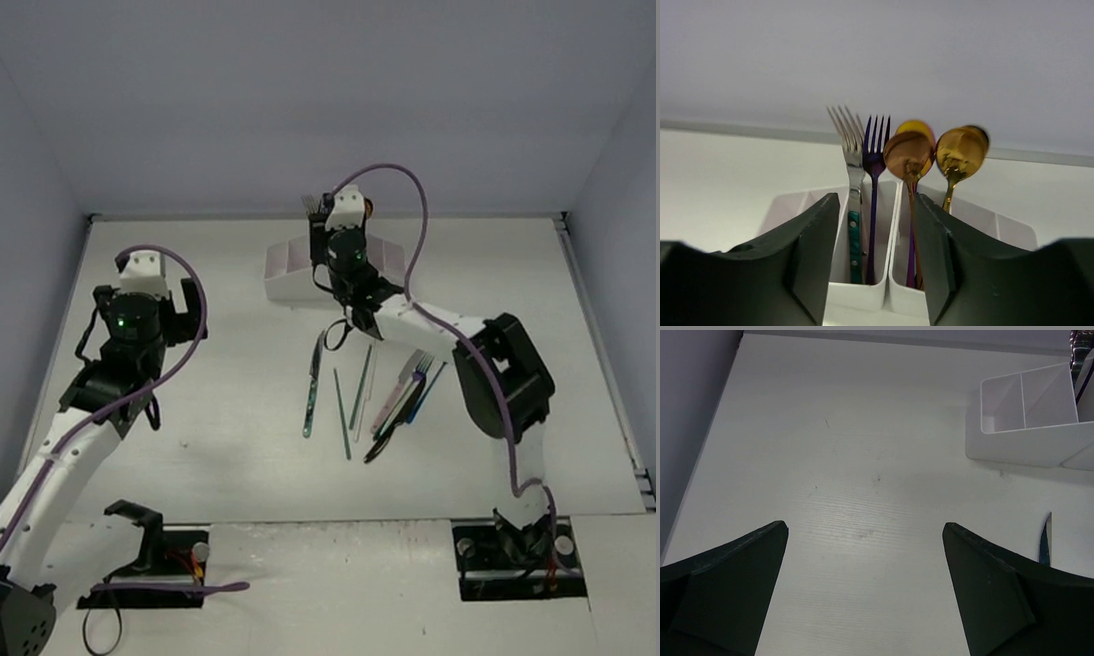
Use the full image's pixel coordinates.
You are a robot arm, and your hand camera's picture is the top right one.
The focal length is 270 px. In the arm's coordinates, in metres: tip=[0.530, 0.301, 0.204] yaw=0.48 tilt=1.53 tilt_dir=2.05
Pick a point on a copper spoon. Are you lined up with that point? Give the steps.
Copper spoon: pixel (908, 153)
Going straight down, the gripper lands at: (878, 290)
Error right in the picture ≈ 0.025 m
Error up in the picture ≈ 0.059 m
Picture right, in the arm's axes = (cos(yaw), sin(yaw)) = (cos(0.48), sin(0.48)) = (0.887, 0.462)
Picture up, in the arm's axes = (-sin(yaw), cos(yaw)) = (-0.462, 0.887)
Move = error right · picture right + error up · picture up = 0.025 · (0.887, 0.462) + 0.059 · (-0.462, 0.887) = (-0.005, 0.064) m
Goal = tip + move = (0.530, 0.301) + (-0.005, 0.064) = (0.525, 0.365) m
Length of the move = √((-0.005)² + 0.064²) = 0.064 m
Lined up (within 0.02 m)? 0.064 ≥ 0.02, so no
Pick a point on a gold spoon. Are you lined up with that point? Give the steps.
Gold spoon: pixel (960, 151)
Going straight down, the gripper lands at: (878, 290)
Error right in the picture ≈ 0.067 m
Error up in the picture ≈ 0.063 m
Picture right, in the arm's axes = (cos(yaw), sin(yaw)) = (cos(0.48), sin(0.48)) = (0.887, 0.462)
Picture up, in the arm's axes = (-sin(yaw), cos(yaw)) = (-0.462, 0.887)
Move = error right · picture right + error up · picture up = 0.067 · (0.887, 0.462) + 0.063 · (-0.462, 0.887) = (0.030, 0.087) m
Goal = tip + move = (0.530, 0.301) + (0.030, 0.087) = (0.560, 0.388) m
Length of the move = √(0.030² + 0.087²) = 0.092 m
Lined up (within 0.02 m)? 0.092 ≥ 0.02, so no
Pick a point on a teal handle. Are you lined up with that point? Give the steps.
Teal handle: pixel (855, 246)
Going straight down, the gripper lands at: (878, 290)
Error right in the picture ≈ -0.021 m
Error up in the picture ≈ 0.020 m
Picture right, in the arm's axes = (cos(yaw), sin(yaw)) = (cos(0.48), sin(0.48)) = (0.887, 0.462)
Picture up, in the arm's axes = (-sin(yaw), cos(yaw)) = (-0.462, 0.887)
Move = error right · picture right + error up · picture up = -0.021 · (0.887, 0.462) + 0.020 · (-0.462, 0.887) = (-0.028, 0.008) m
Goal = tip + move = (0.530, 0.301) + (-0.028, 0.008) = (0.502, 0.309) m
Length of the move = √((-0.028)² + 0.008²) = 0.029 m
Lined up (within 0.02 m)? 0.029 ≥ 0.02, so no
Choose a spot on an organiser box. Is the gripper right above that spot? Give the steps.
Organiser box: pixel (856, 293)
Going straight down, the gripper lands at: (878, 290)
Error right in the picture ≈ -0.017 m
Error up in the picture ≈ -0.026 m
Picture right, in the arm's axes = (cos(yaw), sin(yaw)) = (cos(0.48), sin(0.48)) = (0.887, 0.462)
Picture up, in the arm's axes = (-sin(yaw), cos(yaw)) = (-0.462, 0.887)
Move = error right · picture right + error up · picture up = -0.017 · (0.887, 0.462) + (-0.026) · (-0.462, 0.887) = (-0.003, -0.031) m
Goal = tip + move = (0.530, 0.301) + (-0.003, -0.031) = (0.527, 0.270) m
Length of the move = √((-0.003)² + (-0.031)²) = 0.031 m
Lined up (within 0.02 m)? 0.031 ≥ 0.02, so no
